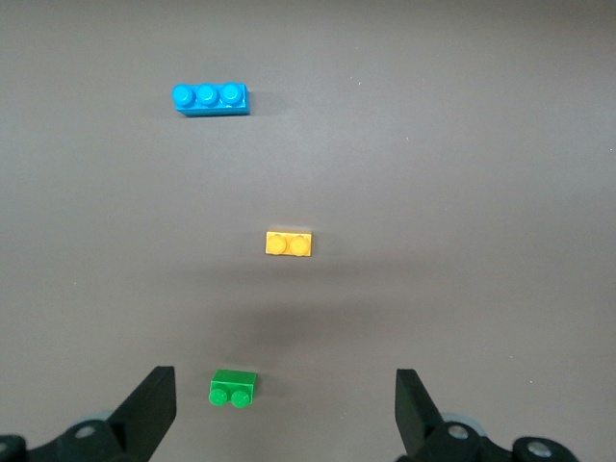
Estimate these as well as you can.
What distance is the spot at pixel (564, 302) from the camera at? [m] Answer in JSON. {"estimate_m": 0.576}
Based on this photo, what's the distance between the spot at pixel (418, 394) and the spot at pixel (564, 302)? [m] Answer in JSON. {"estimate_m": 0.578}
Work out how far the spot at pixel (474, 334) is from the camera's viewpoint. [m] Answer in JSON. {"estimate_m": 0.581}
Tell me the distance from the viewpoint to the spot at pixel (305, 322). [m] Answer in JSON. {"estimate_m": 0.575}
